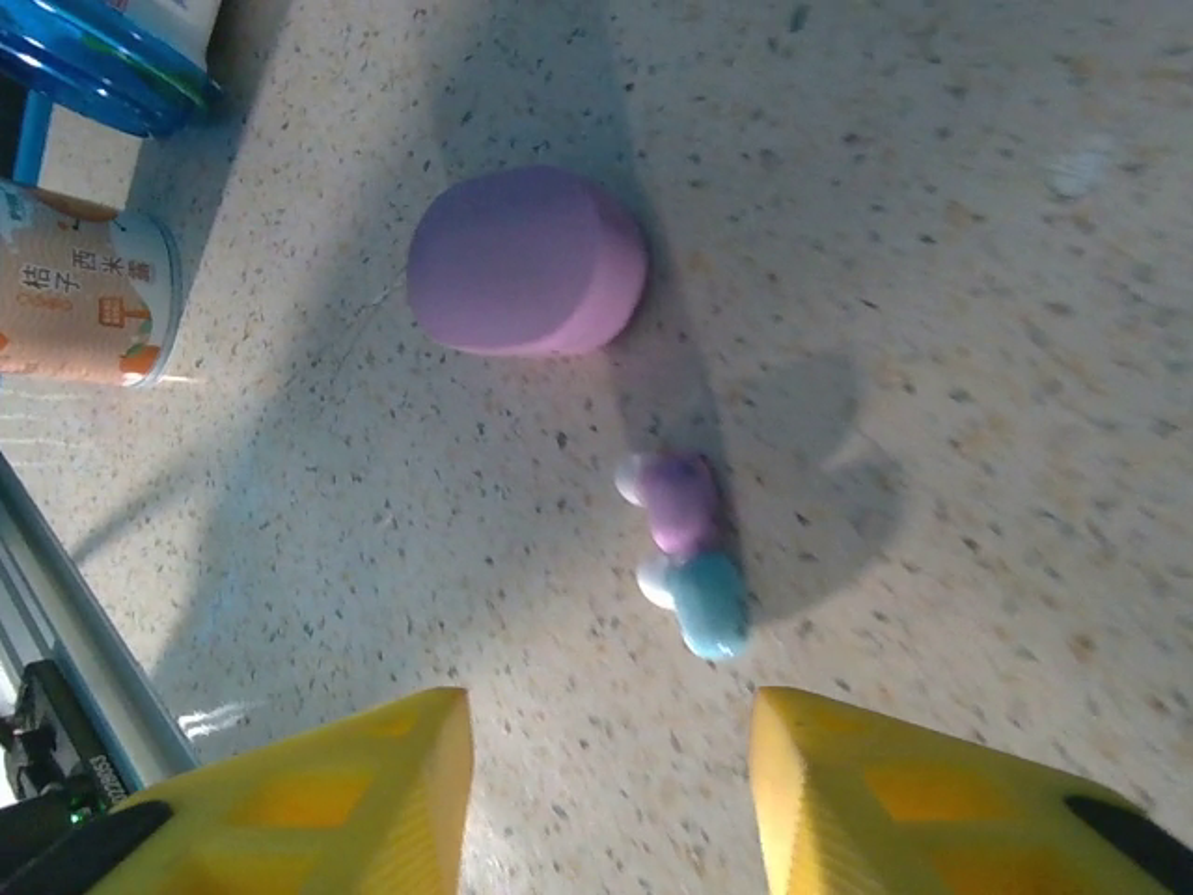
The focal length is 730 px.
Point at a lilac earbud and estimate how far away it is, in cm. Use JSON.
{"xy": [671, 495], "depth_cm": 15.0}
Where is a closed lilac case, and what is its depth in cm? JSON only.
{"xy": [528, 261], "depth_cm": 15.6}
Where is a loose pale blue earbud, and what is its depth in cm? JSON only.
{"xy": [705, 601], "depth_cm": 14.5}
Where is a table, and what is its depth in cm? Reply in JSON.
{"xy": [970, 280], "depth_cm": 13.0}
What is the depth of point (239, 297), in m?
0.270
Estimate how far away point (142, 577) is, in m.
0.313
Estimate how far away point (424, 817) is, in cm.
7.2
